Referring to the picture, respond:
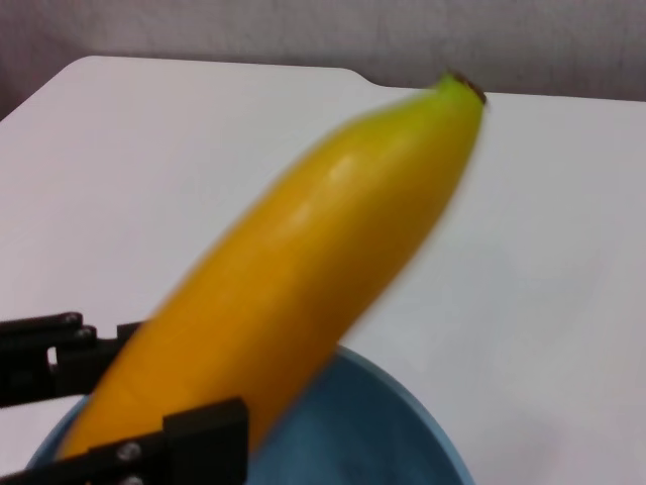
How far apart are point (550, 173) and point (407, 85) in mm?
201

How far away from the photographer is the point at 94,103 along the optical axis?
68.6 centimetres

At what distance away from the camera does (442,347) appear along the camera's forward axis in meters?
0.34

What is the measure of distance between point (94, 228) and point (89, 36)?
369mm

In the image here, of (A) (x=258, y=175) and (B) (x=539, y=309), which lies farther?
(A) (x=258, y=175)

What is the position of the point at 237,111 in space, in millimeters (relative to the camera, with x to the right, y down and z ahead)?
(-88, -127, 588)

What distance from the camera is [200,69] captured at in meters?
0.68

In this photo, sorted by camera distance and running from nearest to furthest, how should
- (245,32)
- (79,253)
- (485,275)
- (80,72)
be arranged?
(485,275)
(79,253)
(245,32)
(80,72)

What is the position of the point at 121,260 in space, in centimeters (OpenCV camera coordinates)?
(-16.0, 1.2, 47.2)

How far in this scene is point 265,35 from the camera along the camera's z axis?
61.6 centimetres

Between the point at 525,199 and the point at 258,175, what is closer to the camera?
the point at 525,199

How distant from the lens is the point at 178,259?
0.45 metres

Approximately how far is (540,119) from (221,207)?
0.25m

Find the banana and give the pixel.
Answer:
(304, 262)

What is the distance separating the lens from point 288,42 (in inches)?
23.95

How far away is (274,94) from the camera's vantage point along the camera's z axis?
1.946 feet

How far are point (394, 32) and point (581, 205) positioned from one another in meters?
0.24

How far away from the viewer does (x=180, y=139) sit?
0.58m

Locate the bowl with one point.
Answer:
[373,434]
